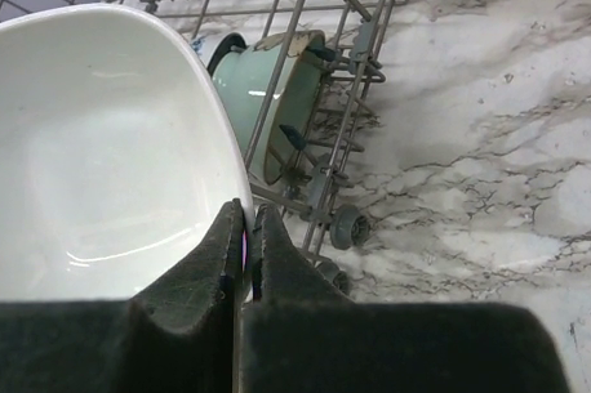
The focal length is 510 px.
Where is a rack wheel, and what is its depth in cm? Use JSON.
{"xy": [351, 224], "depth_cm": 37.6}
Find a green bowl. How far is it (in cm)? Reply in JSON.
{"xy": [241, 76], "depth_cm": 35.1}
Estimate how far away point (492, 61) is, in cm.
38.6
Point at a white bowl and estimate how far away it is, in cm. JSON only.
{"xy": [56, 156], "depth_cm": 18.1}
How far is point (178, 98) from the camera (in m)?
0.172
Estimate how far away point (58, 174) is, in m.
0.182
